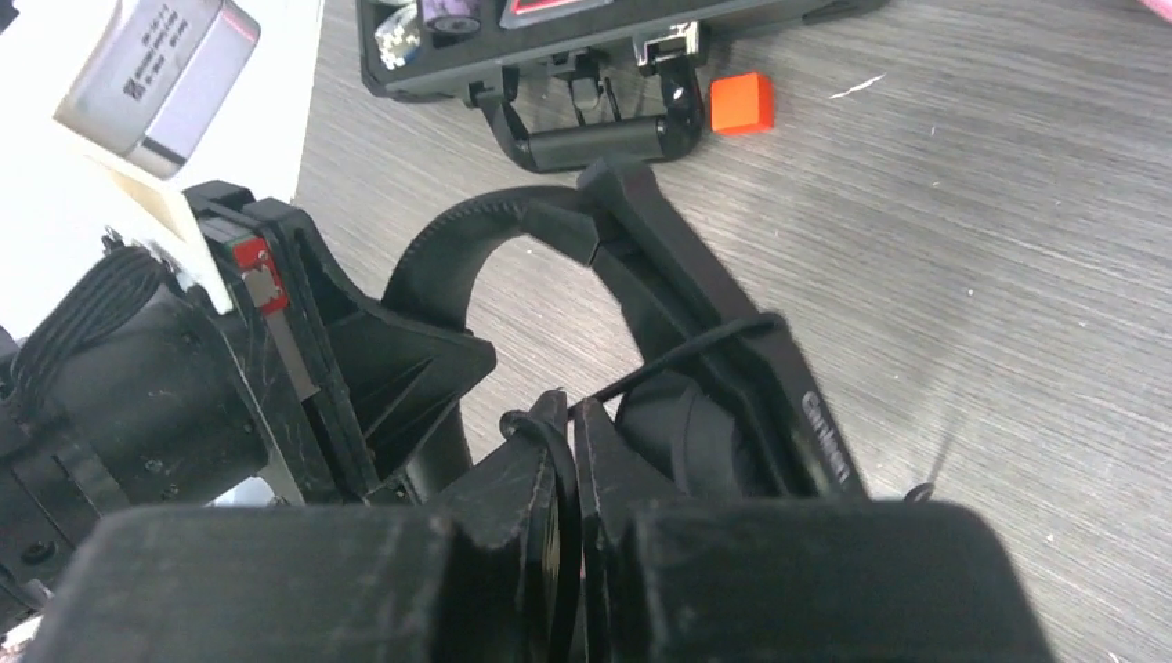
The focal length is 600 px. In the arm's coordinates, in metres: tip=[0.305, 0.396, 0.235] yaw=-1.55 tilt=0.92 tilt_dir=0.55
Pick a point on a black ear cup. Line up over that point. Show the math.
Black ear cup: pixel (677, 428)
Where the gripper would land: (788, 331)
Gap right in the picture: about 0.028 m, after correcting for the viewing angle (in raw pixels, the point is left of the landing spot)
Gap up in the picture: about -0.001 m
Picture right, in the arm's axes = (cos(yaw), sin(yaw)) = (cos(-1.55), sin(-1.55)) = (0.021, -1.000)
Picture up, in the arm's axes = (-sin(yaw), cos(yaw)) = (1.000, 0.021)
Move = gap right * picture right + gap up * picture up = 0.028 * (0.021, -1.000) + (-0.001) * (1.000, 0.021) = (0.000, -0.028) m
Target = tip + move = (0.305, 0.396) + (0.000, -0.028) = (0.305, 0.368) m
Length of the move = sqrt(0.000^2 + (-0.028)^2) = 0.028 m
Already lined up (within 0.02 m)? 0.028 >= 0.02, so no
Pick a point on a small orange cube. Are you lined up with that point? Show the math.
Small orange cube: pixel (738, 100)
Where the gripper would land: (788, 331)
Gap right in the picture: about -0.021 m
Gap up in the picture: about 0.120 m
Picture right, in the arm's axes = (cos(yaw), sin(yaw)) = (cos(-1.55), sin(-1.55)) = (0.021, -1.000)
Picture up, in the arm's axes = (-sin(yaw), cos(yaw)) = (1.000, 0.021)
Move = gap right * picture right + gap up * picture up = -0.021 * (0.021, -1.000) + 0.120 * (1.000, 0.021) = (0.120, 0.024) m
Target = tip + move = (0.305, 0.396) + (0.120, 0.024) = (0.425, 0.420) m
Length of the move = sqrt(0.120^2 + 0.024^2) = 0.122 m
Lined up (within 0.02 m)? 0.122 >= 0.02, so no
